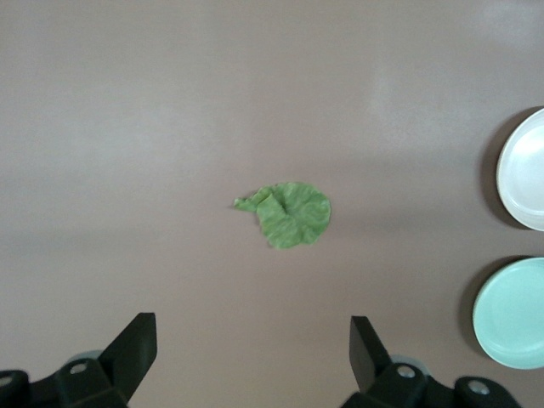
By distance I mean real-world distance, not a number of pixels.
Input: What's the spatial distance between the spot at pixel (x=417, y=308) and the spot at pixel (x=319, y=316)?
Output: ~17.0cm.
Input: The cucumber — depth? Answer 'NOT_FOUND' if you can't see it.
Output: NOT_FOUND
